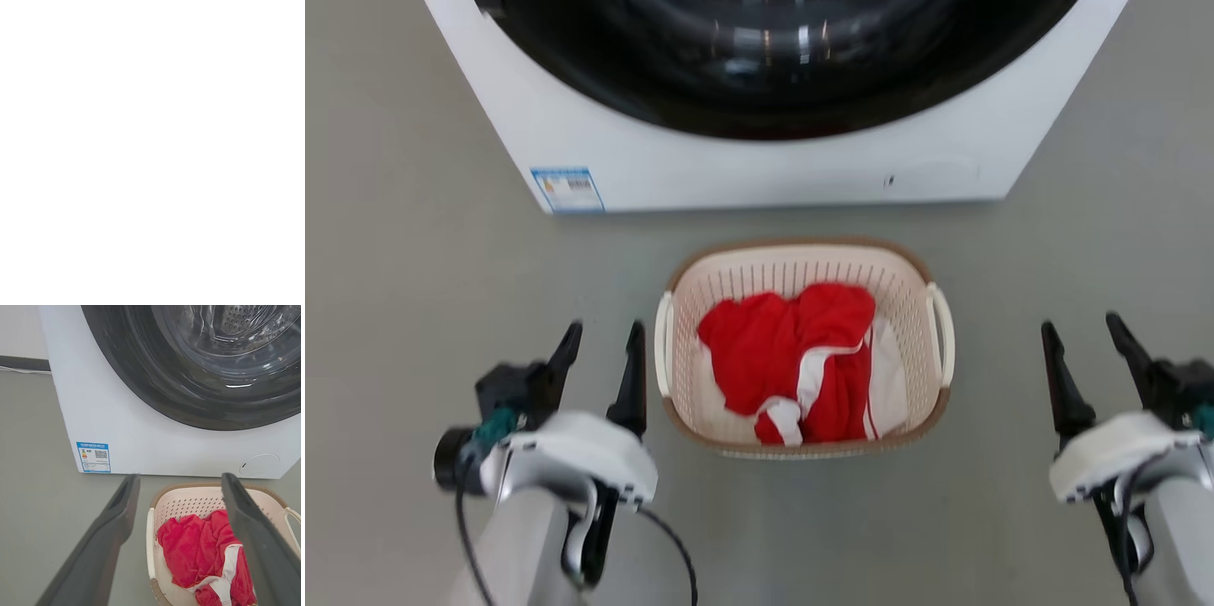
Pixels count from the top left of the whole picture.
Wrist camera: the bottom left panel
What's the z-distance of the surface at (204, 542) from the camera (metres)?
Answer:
About 0.436 metres.
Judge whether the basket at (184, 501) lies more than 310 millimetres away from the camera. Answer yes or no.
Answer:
Yes.
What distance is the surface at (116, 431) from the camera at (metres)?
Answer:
About 0.462 metres.
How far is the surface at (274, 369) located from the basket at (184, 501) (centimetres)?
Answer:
About 32.7 centimetres.
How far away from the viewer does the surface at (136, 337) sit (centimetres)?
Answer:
About 31.6 centimetres.
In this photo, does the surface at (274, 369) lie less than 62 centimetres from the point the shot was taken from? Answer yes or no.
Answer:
Yes.
